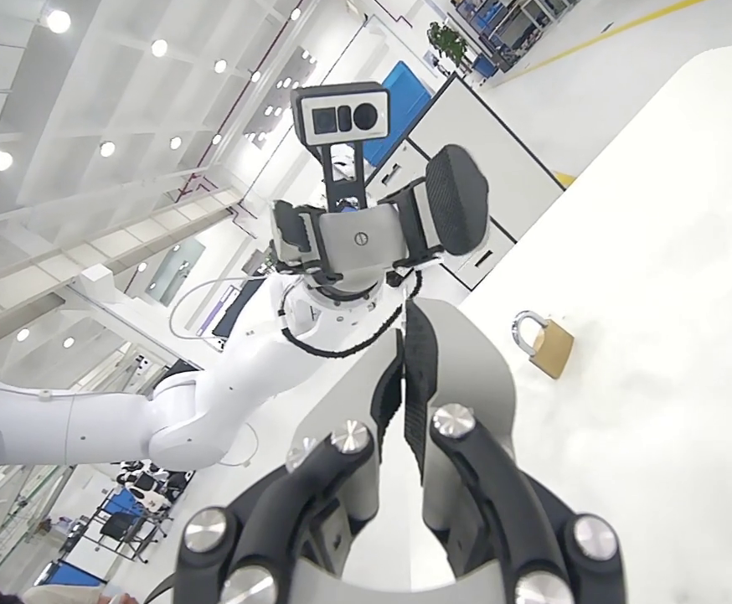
**Question:** Say the depth of the lock at (544, 343). [centimeters]
**Answer:** 36.0 centimeters

**Question:** How far off is the point at (84, 431) from whoever took this picture in centimeters?
**Answer:** 46.2 centimeters

**Question:** Depth to the point at (303, 312), please. [centimeters]
**Answer:** 39.9 centimeters

**Question:** Which sits closer to the camera, the point at (698, 550) or the point at (246, 394), in this frame?
**Answer:** the point at (698, 550)

